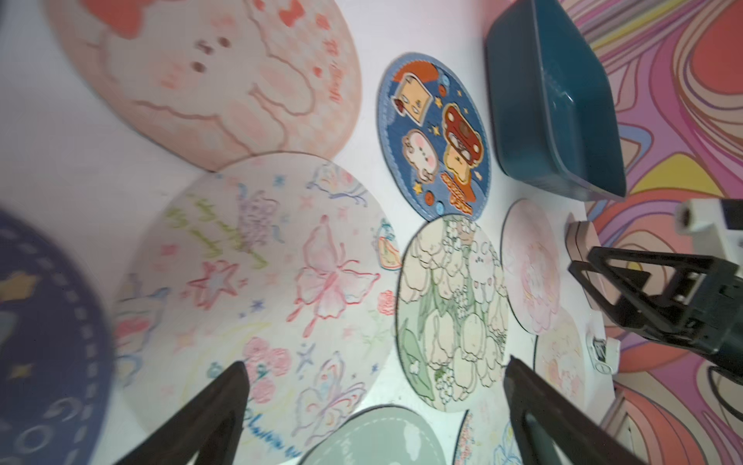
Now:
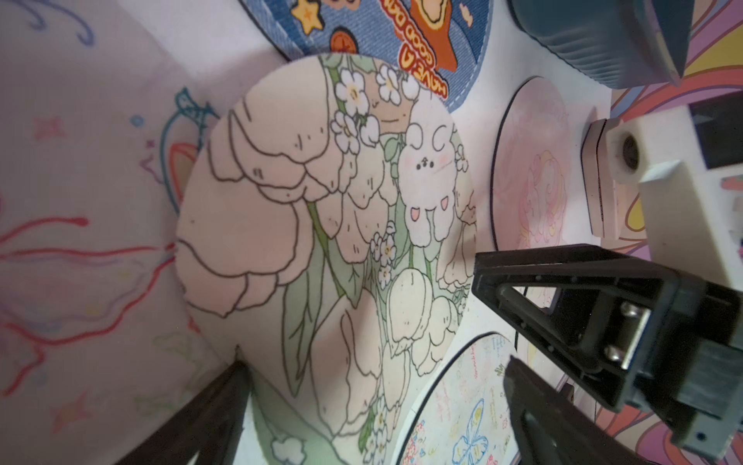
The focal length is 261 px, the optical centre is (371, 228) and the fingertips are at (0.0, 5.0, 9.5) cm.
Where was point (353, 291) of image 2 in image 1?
[441, 309]
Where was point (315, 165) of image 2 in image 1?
[435, 256]
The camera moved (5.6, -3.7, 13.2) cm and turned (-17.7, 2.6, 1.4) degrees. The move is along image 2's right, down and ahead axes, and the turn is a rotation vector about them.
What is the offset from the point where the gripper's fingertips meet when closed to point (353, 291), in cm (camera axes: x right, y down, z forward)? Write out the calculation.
In image 1: (441, 309)
Lens distortion: small, but non-square pixels can throw off triangulation
Depth by eye ≈ 11.8 cm
Right of the camera = (x - centre x) · depth / focal length = (353 - 371) · 11.8 / 261 = -0.8 cm
Down from the camera = (y - centre y) · depth / focal length = (291 - 228) · 11.8 / 261 = 2.8 cm
Offset = (right, down, depth) - fingertips = (-0.8, 2.8, 11.8) - (0.0, 5.0, 9.5) = (-0.8, -2.2, 2.3) cm
If I closed now, would that point be between the fingertips? no
